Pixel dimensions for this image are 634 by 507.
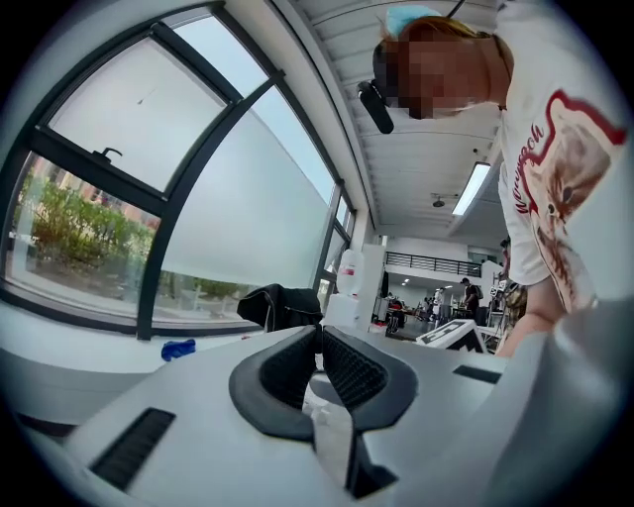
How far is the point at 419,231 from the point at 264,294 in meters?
4.081

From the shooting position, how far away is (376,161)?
6.844 ft

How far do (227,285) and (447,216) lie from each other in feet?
13.595

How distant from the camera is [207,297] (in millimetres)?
824

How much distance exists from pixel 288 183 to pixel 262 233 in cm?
56.6

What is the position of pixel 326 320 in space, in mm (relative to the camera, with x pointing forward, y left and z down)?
(1370, -86, 659)

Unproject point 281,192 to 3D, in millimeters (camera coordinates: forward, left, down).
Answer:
(1293, 327, -551)

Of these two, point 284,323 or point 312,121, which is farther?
point 312,121

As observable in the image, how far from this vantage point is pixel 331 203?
2.223m

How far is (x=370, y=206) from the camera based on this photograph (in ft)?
9.909

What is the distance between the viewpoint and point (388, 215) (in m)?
3.524

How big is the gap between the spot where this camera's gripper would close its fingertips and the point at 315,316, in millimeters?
863

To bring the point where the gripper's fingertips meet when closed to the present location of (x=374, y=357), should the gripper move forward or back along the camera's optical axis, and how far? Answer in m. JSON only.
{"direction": "back", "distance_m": 0.052}

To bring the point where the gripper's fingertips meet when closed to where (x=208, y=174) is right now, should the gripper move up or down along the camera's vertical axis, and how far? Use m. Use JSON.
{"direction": "up", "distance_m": 0.521}

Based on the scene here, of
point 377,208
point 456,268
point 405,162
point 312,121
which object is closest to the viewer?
point 312,121

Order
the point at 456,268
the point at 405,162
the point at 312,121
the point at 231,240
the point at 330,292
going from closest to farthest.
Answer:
the point at 231,240 < the point at 312,121 < the point at 405,162 < the point at 330,292 < the point at 456,268

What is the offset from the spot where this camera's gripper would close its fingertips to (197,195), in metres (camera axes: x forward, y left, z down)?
(0.582, 0.696, -0.382)

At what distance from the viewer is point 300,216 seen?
5.218 feet

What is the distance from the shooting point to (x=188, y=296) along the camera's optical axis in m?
0.714

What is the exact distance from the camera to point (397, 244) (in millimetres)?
5880

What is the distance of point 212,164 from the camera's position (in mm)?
722

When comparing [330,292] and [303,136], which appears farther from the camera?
[330,292]

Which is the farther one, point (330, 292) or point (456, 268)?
point (456, 268)

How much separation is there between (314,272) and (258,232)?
3.394 ft

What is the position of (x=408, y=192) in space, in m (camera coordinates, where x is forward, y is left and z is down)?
(2.521, -1.768, -1.168)

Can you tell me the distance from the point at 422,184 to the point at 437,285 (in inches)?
184.26
